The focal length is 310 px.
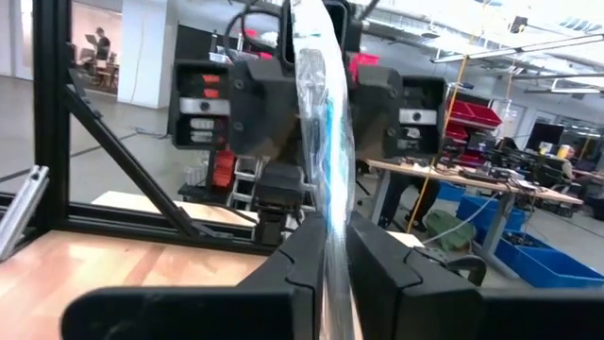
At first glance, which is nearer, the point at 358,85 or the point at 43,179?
the point at 358,85

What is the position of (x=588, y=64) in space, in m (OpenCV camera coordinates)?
(4.130, -1.546, 4.387)

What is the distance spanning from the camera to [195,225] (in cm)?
53.3

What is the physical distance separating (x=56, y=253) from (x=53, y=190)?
0.342ft

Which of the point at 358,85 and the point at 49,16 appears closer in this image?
the point at 358,85

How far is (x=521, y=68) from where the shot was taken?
4.65 meters

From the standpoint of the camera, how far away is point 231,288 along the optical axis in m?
0.04

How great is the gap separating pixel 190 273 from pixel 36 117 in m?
0.32

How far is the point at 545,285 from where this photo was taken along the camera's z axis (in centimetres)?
237.2

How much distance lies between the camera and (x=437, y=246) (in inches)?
109.20

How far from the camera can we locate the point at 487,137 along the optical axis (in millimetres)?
3774

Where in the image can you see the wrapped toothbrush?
(326,142)

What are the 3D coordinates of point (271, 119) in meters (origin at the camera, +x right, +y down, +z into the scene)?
(-0.020, -0.032, 0.188)

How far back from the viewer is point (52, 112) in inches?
17.62

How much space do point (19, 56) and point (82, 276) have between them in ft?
18.94

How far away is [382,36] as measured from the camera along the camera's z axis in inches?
183.92

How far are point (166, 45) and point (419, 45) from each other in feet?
12.49

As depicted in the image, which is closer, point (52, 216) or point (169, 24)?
point (52, 216)
